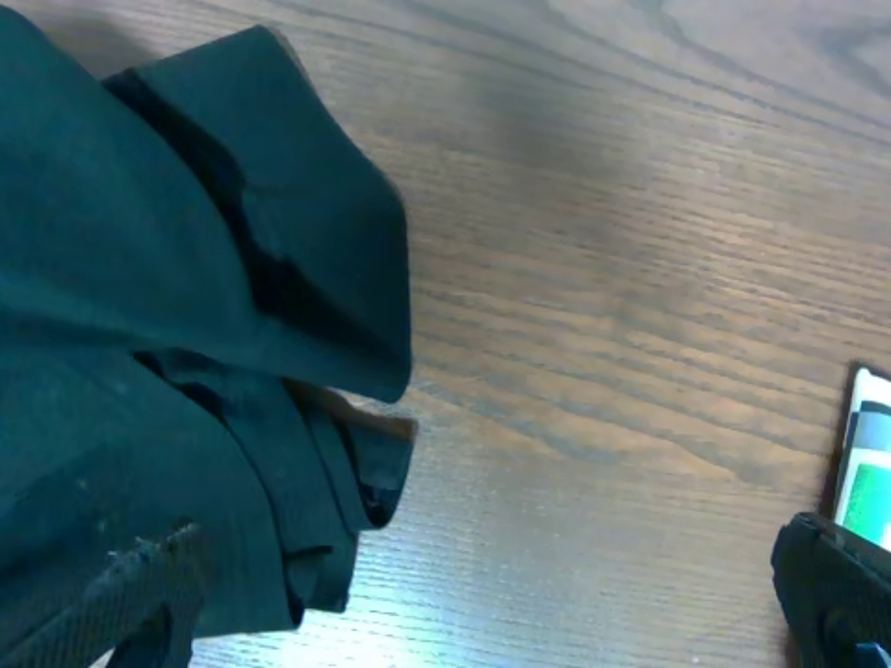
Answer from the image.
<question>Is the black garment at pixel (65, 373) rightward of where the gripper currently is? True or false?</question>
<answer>False.</answer>
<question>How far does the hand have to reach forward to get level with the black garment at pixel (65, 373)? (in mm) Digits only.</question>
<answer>123</answer>
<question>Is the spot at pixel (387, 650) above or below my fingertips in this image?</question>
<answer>Below.</answer>
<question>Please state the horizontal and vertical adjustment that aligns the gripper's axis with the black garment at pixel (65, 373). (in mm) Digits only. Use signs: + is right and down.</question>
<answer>(-160, 39)</answer>
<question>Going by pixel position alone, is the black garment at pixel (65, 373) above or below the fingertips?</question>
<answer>Above.</answer>
